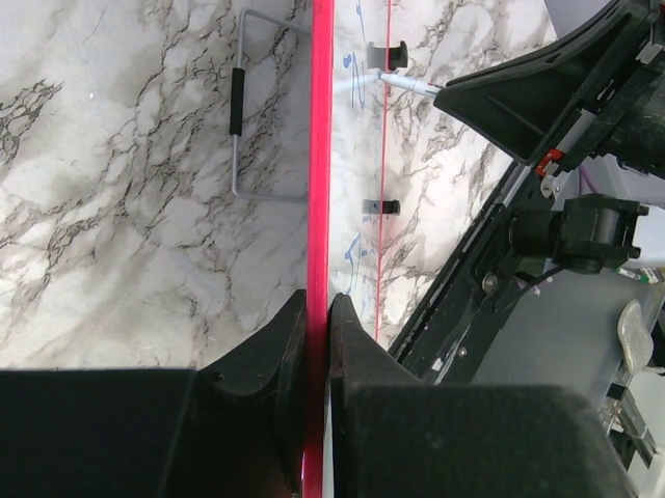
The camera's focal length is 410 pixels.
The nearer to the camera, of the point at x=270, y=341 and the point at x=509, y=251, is the point at x=270, y=341.
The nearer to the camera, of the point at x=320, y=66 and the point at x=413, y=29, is the point at x=320, y=66.
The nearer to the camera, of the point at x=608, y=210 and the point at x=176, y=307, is the point at x=176, y=307.
